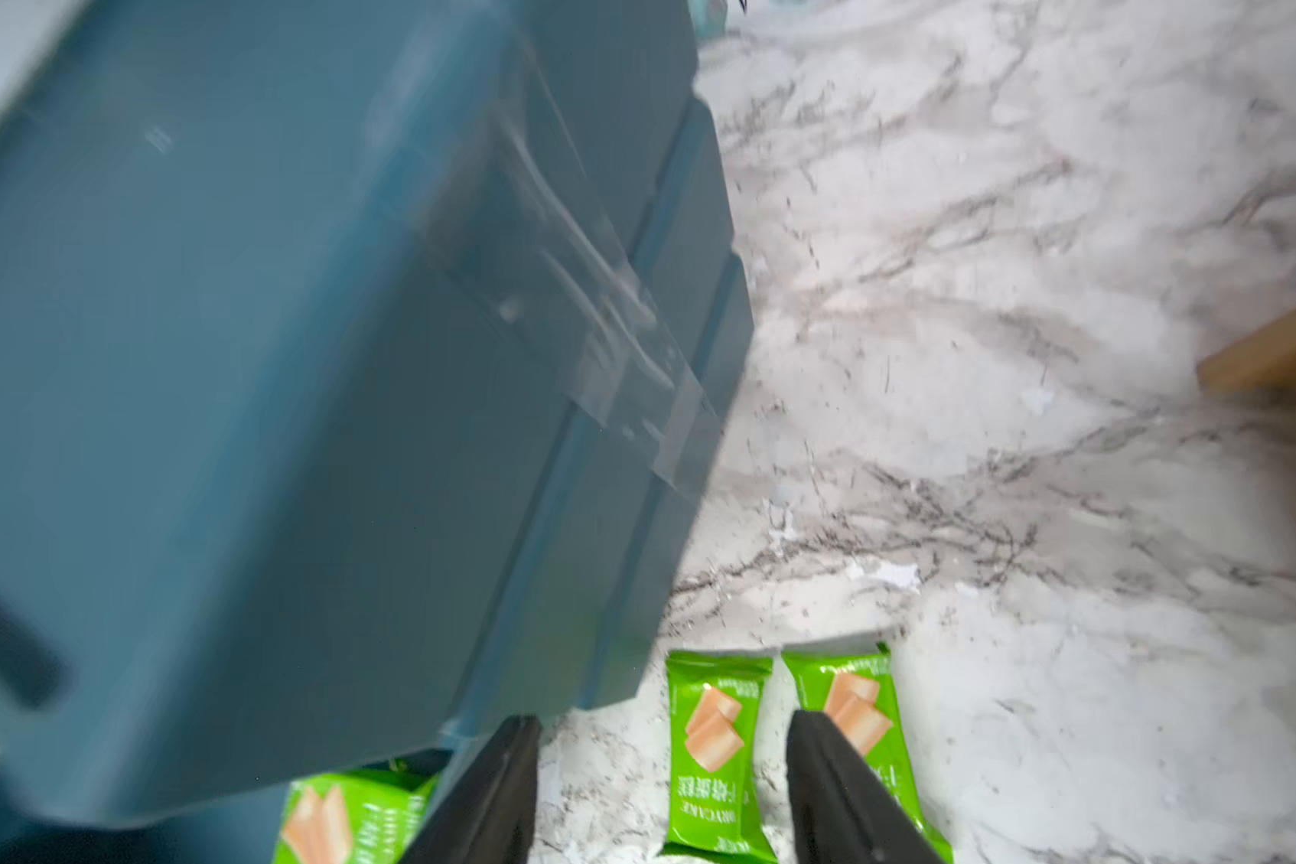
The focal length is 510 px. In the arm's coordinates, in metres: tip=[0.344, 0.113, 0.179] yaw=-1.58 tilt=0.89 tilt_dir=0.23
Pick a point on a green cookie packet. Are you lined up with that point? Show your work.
Green cookie packet: pixel (715, 686)
Where the gripper would land if lowered vertically: (749, 713)
Offset right in the picture ≈ -0.015 m
Offset up in the picture ≈ 0.010 m
Picture right, in the arm's axes = (cos(yaw), sin(yaw)) = (cos(-1.58), sin(-1.58)) = (-0.009, -1.000)
Picture up, in the arm's axes = (-sin(yaw), cos(yaw)) = (1.000, -0.009)
Move = offset right × picture right + offset up × picture up = -0.015 × (-0.009, -1.000) + 0.010 × (1.000, -0.009) = (0.010, 0.015) m
Goal = tip + move = (0.344, 0.113) + (0.010, 0.015) = (0.354, 0.128) m
Length of the move = √(0.010² + 0.015²) = 0.018 m
Lined up (within 0.02 m)? 0.018 < 0.02, so yes
